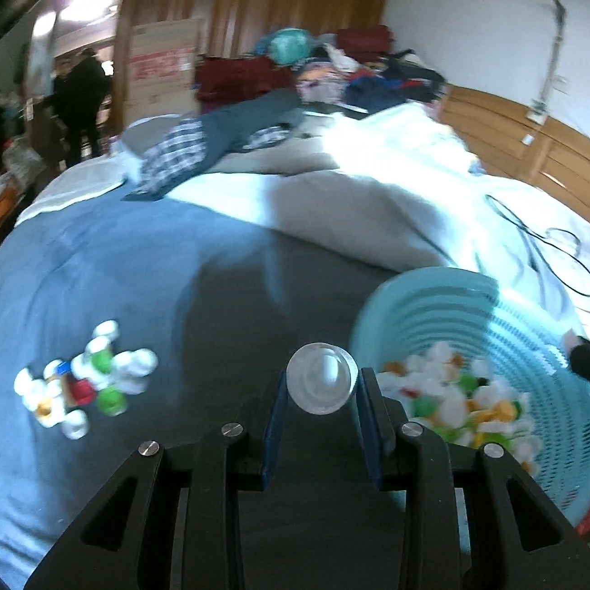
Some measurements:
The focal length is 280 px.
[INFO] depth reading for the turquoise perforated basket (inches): 13.8
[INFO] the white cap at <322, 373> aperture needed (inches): 1.2
